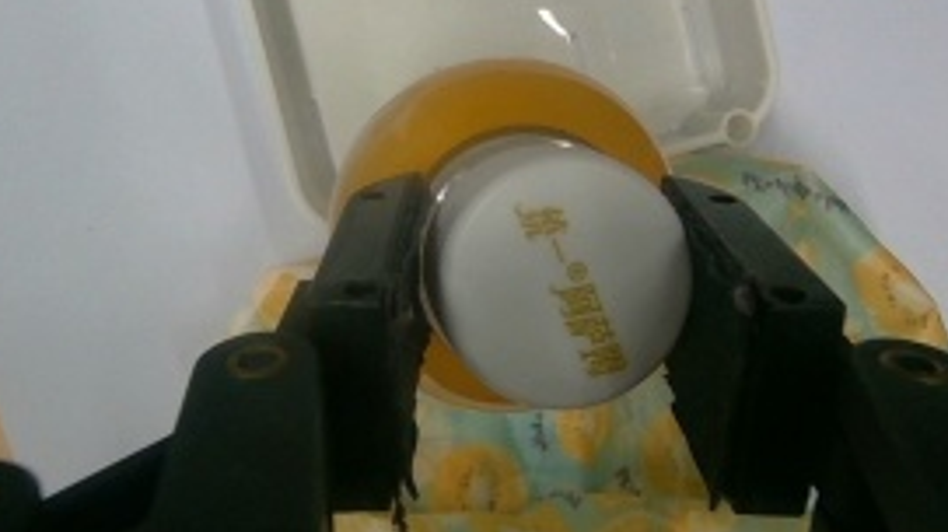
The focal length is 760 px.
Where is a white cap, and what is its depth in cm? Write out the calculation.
Pixel: (554, 267)
Endpoints: (539, 403), (576, 143)
Span in pixels = √((576 - 539)² + (403 - 143)²) = 263 px
True span ≈ 3.2 cm
Distance = focal length × true span / span in pixels = 760 × 3.2 / 263 = 9.2 cm
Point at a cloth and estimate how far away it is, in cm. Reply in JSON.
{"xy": [564, 530], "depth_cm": 30.1}
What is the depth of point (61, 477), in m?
0.320
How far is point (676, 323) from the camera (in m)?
0.093
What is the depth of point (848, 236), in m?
0.288
